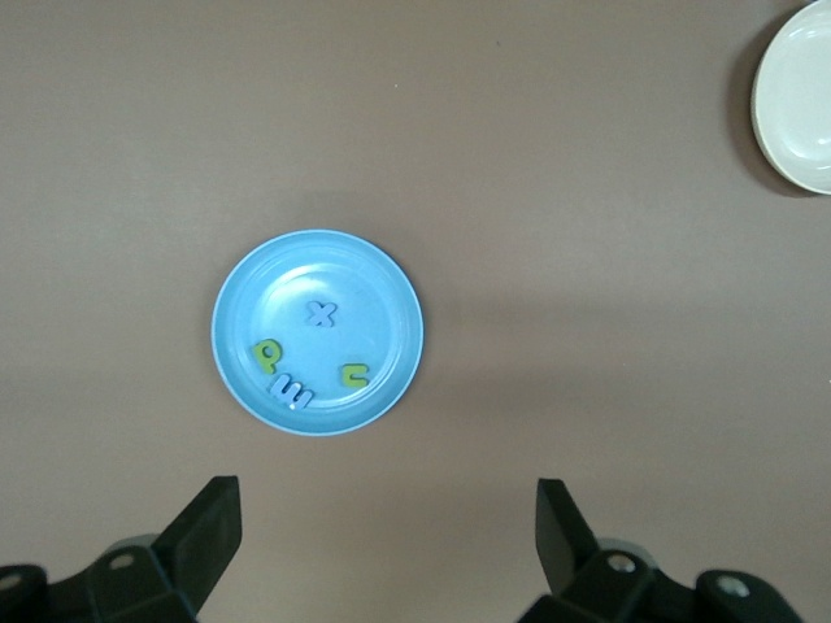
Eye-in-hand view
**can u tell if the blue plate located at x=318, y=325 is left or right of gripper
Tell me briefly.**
The blue plate? left.

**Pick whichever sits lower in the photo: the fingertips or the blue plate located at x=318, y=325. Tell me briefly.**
The fingertips are lower in the photo.

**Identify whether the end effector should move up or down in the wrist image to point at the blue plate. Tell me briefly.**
Up, toward the blue plate.

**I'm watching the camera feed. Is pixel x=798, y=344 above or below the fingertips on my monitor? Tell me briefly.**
Pixel x=798, y=344 appears above the fingertips in the shot.

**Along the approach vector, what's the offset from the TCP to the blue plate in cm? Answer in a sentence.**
I'd say 34 cm.

